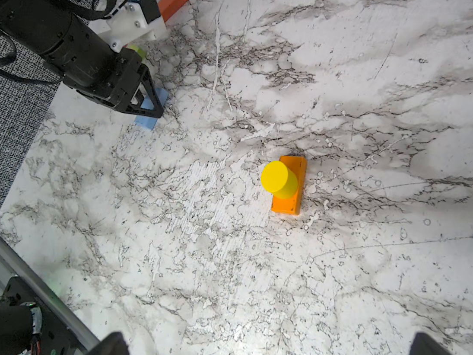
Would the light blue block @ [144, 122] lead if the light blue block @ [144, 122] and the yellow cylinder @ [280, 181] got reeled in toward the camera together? no
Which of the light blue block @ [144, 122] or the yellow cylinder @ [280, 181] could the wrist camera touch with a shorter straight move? the yellow cylinder
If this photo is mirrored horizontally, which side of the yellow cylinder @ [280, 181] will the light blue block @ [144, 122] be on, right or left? right
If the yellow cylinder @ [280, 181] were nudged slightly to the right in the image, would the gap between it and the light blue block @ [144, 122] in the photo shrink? no
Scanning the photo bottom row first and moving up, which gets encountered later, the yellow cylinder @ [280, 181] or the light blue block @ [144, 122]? the light blue block
